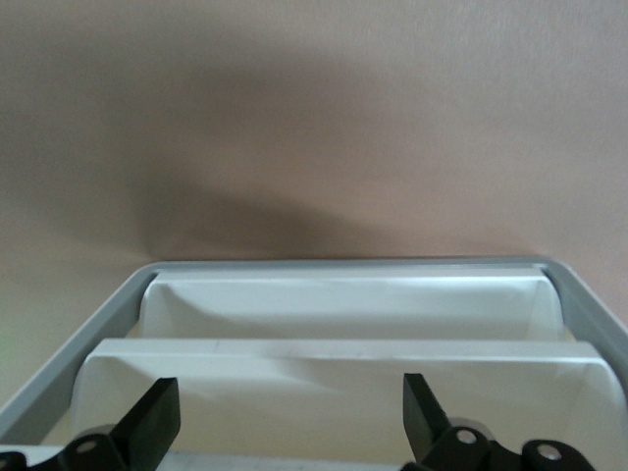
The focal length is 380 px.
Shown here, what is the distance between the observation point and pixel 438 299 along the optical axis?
232 mm

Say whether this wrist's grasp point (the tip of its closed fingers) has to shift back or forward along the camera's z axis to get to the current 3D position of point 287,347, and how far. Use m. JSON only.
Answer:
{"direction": "forward", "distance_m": 0.020}

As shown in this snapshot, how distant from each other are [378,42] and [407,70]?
0.067ft

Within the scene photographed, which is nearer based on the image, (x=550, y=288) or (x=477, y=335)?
(x=550, y=288)

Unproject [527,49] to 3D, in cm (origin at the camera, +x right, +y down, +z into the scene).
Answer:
(10.4, -9.4, 18.6)

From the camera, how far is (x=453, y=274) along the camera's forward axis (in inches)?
9.00

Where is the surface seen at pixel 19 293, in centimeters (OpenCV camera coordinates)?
(-23.8, 4.3, 30.1)

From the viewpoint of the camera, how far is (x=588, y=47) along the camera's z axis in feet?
0.601

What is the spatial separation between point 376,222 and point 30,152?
8.80 inches

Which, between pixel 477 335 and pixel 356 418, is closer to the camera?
pixel 356 418

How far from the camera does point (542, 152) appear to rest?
209 mm

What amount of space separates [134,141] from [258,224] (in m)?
0.090

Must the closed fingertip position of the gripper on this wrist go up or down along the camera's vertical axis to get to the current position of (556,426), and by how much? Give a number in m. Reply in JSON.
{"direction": "down", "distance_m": 0.026}

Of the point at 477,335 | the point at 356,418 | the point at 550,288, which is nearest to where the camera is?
the point at 356,418

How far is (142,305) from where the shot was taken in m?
0.242

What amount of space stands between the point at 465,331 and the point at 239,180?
16.9 centimetres

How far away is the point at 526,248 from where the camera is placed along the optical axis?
0.238 metres

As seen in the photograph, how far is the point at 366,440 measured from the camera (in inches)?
7.72

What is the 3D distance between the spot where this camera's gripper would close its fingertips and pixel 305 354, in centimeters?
1.8

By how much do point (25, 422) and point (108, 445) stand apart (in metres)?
0.095

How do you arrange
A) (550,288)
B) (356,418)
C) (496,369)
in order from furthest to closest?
(550,288), (356,418), (496,369)

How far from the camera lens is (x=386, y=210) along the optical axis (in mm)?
235

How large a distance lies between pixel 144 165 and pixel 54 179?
0.217 feet

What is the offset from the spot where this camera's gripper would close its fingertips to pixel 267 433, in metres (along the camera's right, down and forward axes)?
(-0.016, 0.041, 0.037)

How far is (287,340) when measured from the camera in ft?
0.622

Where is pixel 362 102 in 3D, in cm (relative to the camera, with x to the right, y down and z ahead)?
(2.5, -7.4, 20.6)
